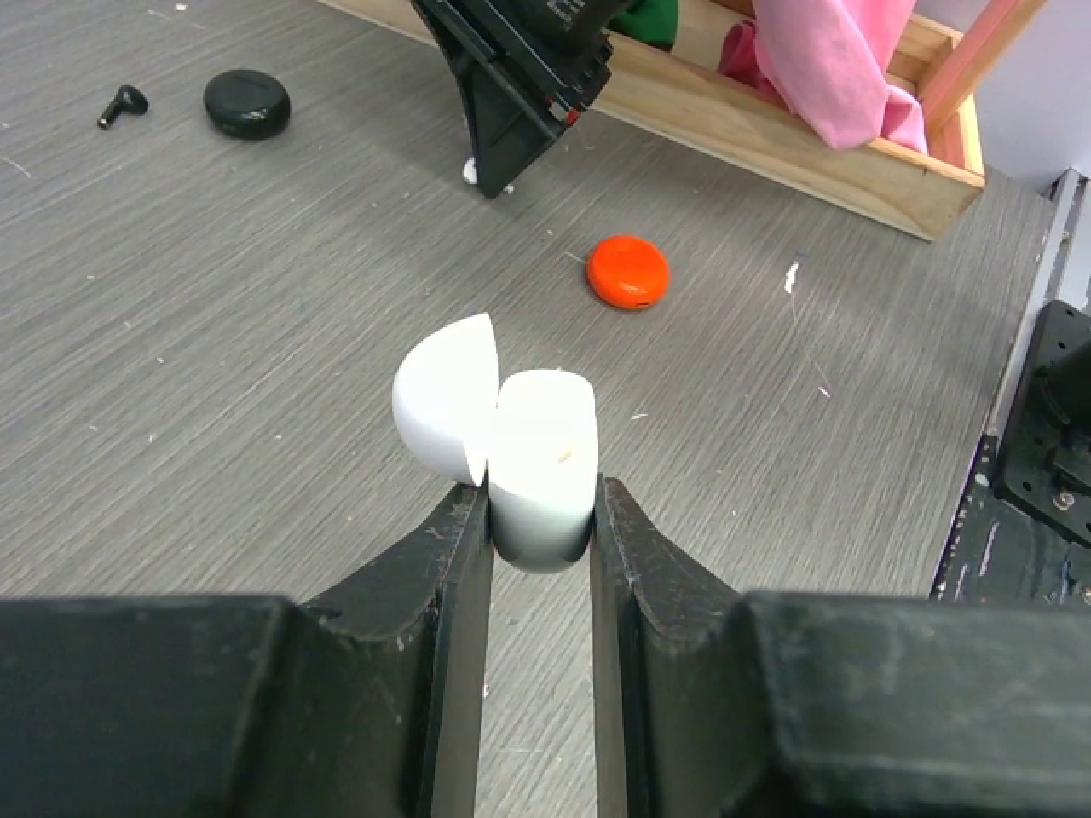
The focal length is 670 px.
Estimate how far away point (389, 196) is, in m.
0.40
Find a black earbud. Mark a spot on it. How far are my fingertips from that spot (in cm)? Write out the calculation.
Where the fingertips would meet: pixel (535, 487), depth: about 14.9 cm
Black earbud: pixel (126, 101), depth: about 38.8 cm
Forward = object depth - fingertip depth = 38.8 - 14.9 = 23.9 cm
Right of the fingertips: about -24.4 cm
Down from the fingertips: about -20.0 cm
Total distance = sqrt(forward^2 + right^2 + down^2) = sqrt(23.9^2 + (-24.4)^2 + (-20.0)^2) = 39.6 cm
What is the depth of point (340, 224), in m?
0.39
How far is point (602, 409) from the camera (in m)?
0.36
